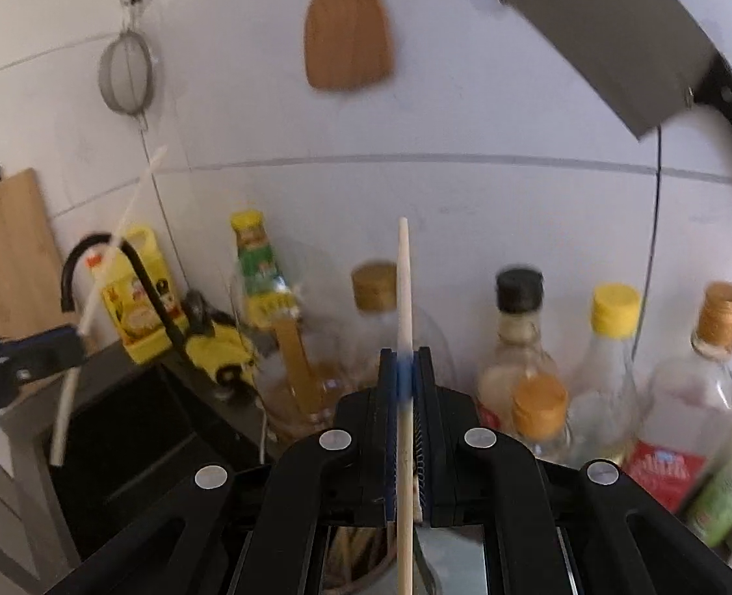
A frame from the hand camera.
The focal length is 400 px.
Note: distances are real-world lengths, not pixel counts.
Pixel column 711, row 355 to pixel column 452, row 324, how far?
Around 23.0 centimeters, point to point.
Pixel column 415, row 103 to pixel column 539, row 58, how far?
Around 10.4 centimeters, point to point.
Pixel column 363, row 150 to pixel column 615, row 14, how far?
Around 23.1 centimeters, point to point.
Work out whether pixel column 452, row 324 or pixel column 583, row 277 is the more distant one.
My answer is pixel column 452, row 324.
Work out how far pixel column 415, row 103 is from the camera's viewpoint.
That's 27.6 centimeters.
pixel column 363, row 150 or pixel column 539, row 58 nearer to camera
Should be pixel column 539, row 58.
